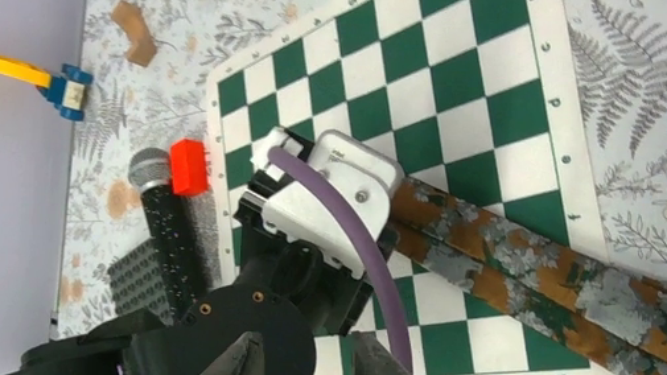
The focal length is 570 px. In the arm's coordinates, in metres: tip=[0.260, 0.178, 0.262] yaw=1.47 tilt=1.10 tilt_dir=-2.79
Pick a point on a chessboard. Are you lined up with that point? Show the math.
Chessboard: at (421, 68)
Where the gripper would land if lowered straight down: (580, 320)
Offset right in the picture ≈ -0.105 m
Offset up in the picture ≈ 0.184 m
Picture right, in the arm's axes = (cos(yaw), sin(yaw)) = (cos(1.47), sin(1.47)) = (0.101, 0.995)
Picture up, in the arm's axes = (-sin(yaw), cos(yaw)) = (-0.995, 0.101)
Move = offset right × picture right + offset up × picture up = -0.105 × (0.101, 0.995) + 0.184 × (-0.995, 0.101) = (-0.194, -0.086) m
Goal = tip + move = (0.260, 0.178) + (-0.194, -0.086) = (0.066, 0.092) m
Distance to move = √((-0.194)² + (-0.086)²) = 0.212 m
Lined up (within 0.02 m)? 0.212 ≥ 0.02, so no
